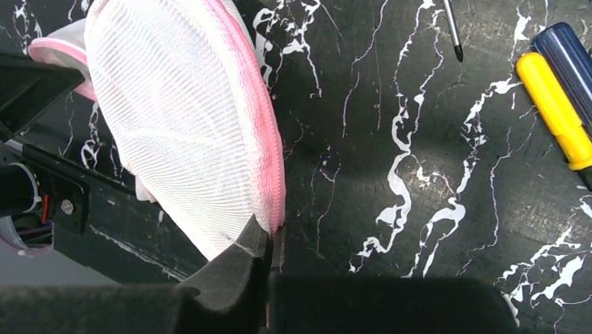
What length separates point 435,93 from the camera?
294 millimetres

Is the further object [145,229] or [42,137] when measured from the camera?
[42,137]

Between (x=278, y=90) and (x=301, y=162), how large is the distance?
67mm

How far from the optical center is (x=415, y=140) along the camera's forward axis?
1.002 ft

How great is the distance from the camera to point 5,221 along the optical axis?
0.56 metres

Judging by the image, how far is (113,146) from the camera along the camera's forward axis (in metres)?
0.44

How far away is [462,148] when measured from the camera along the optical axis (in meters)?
0.29

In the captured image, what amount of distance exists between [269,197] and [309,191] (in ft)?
0.77

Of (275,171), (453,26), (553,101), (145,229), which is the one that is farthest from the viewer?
(145,229)

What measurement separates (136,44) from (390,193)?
9.10 inches

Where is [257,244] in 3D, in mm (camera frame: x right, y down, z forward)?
(-10, 20, 104)

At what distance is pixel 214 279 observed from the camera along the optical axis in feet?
0.26

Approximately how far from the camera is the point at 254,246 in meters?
0.10

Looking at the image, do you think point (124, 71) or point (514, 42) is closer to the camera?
point (124, 71)

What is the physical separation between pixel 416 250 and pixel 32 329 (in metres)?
0.32

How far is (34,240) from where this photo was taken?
21.30 inches

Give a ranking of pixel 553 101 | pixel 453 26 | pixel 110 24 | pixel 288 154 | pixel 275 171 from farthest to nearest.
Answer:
pixel 288 154, pixel 453 26, pixel 553 101, pixel 110 24, pixel 275 171

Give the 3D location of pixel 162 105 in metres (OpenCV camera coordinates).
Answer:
(-0.053, -0.024, 0.157)

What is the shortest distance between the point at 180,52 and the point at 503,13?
0.767ft

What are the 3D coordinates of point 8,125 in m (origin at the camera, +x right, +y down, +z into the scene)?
(-0.235, -0.034, 0.320)

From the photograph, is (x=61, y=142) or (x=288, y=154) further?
(x=61, y=142)

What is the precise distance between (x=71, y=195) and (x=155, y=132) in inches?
14.94

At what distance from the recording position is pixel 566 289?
11.05 inches
